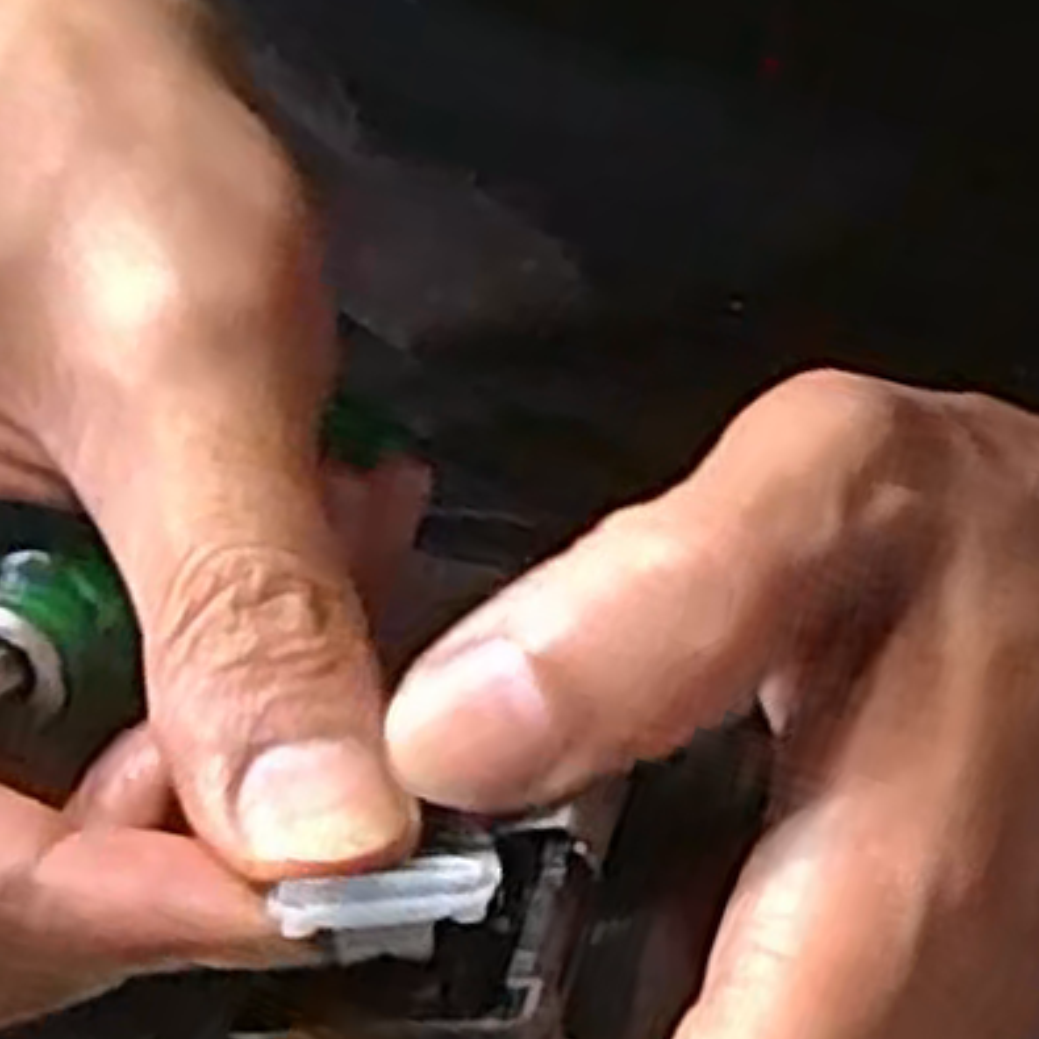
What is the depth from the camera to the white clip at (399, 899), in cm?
17.5
